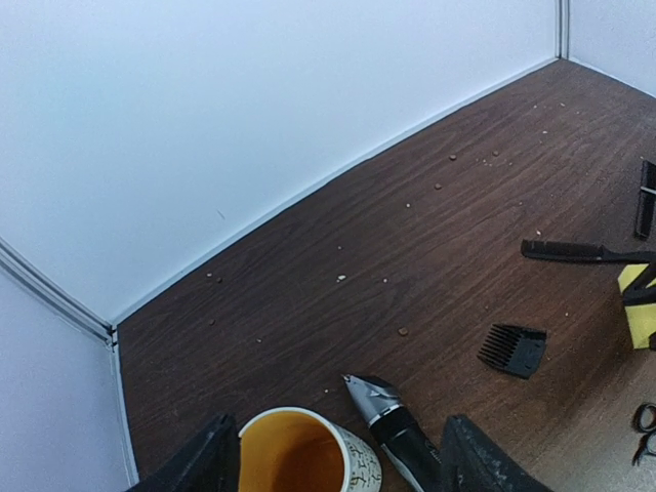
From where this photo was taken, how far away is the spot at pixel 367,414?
11.2 inches

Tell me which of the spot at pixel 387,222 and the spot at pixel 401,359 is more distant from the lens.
the spot at pixel 387,222

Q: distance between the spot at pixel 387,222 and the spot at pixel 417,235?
1.9 inches

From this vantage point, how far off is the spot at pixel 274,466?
9.8 inches

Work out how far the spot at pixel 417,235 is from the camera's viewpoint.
16.9 inches

